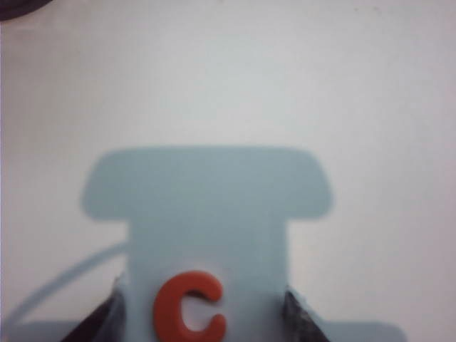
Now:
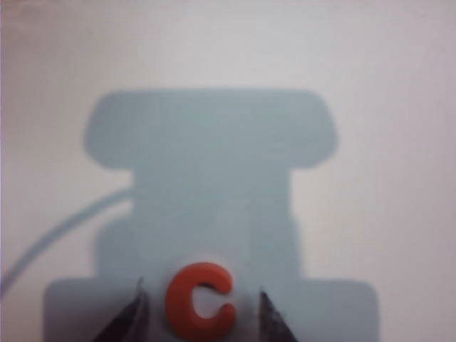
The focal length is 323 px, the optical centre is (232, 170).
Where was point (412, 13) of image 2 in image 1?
[384, 15]
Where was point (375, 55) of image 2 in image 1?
[351, 53]
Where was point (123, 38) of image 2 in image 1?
[113, 43]
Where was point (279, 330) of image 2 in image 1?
on the gripper
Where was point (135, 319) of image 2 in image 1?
on the gripper
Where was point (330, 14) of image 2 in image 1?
[307, 18]
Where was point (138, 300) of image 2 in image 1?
on the gripper
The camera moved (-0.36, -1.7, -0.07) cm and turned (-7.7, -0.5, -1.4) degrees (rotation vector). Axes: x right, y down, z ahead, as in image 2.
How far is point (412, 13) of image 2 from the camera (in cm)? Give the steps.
Same point in image 1: (384, 15)
Lens distortion: small
With the camera's turn undone = (384, 15) rotated by (7.7, 0.5, 1.4) degrees = (404, -39)
Parallax in y = -39 - 13 = -52 px
Pixels from centre = -39 - 170 = -209 px
Depth = (focal length · move down - pixels from centre · move ahead) / parallax = (323 · (-1.7) - (-209) · (-0.07)) / (-52) = (-549.1 - 14.63) / (-52) = -563.73 / (-52) = 10.8 cm
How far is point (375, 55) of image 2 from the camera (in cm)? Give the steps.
Same point in image 1: (351, 53)
Lens distortion: small
With the camera's turn undone = (351, 53) rotated by (7.7, 0.5, 1.4) degrees = (365, 4)
Parallax in y = 4 - 55 = -51 px
Pixels from centre = 4 - 170 = -166 px
Depth = (focal length · move down - pixels from centre · move ahead) / parallax = (323 · (-1.7) - (-166) · (-0.07)) / (-51) = (-549.1 - 11.62) / (-51) = -560.72 / (-51) = 11.0 cm
